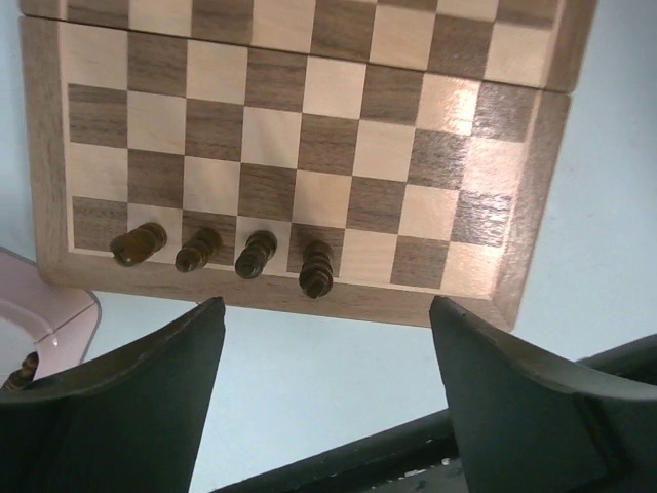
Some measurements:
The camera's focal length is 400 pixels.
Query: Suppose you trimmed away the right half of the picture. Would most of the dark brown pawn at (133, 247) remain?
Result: yes
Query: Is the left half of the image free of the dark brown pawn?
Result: no
